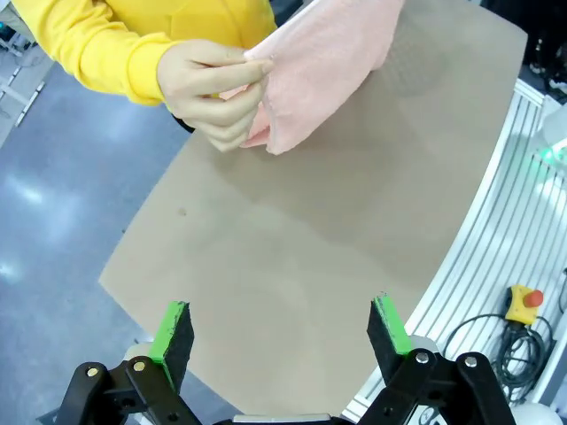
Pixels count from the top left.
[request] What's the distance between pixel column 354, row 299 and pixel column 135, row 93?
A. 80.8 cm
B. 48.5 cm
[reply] B. 48.5 cm
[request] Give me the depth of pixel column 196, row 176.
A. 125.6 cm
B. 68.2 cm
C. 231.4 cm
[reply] B. 68.2 cm
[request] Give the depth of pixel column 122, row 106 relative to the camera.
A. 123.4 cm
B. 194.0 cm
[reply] B. 194.0 cm
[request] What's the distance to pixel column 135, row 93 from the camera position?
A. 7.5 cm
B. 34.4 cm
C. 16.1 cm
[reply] B. 34.4 cm
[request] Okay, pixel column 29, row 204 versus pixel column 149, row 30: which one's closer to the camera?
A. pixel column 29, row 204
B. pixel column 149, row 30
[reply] B. pixel column 149, row 30
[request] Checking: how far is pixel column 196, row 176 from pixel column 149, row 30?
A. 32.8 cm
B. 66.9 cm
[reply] A. 32.8 cm
